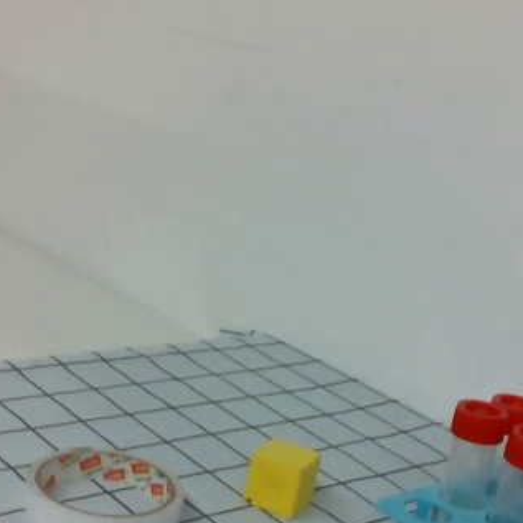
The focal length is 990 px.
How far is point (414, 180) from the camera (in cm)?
81.1
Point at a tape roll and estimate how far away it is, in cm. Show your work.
Location: (149, 490)
Opposite edges: (27, 491), (181, 506)
Size in pixels = √((181 - 27)² + (506 - 491)²) = 155 px
Physical size ≈ 8.8 cm
Distance from the camera = focal length × physical size / size in pixels = 990 × 8.8 / 155 = 56.2 cm
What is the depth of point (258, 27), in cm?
90.5
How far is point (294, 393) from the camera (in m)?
0.83
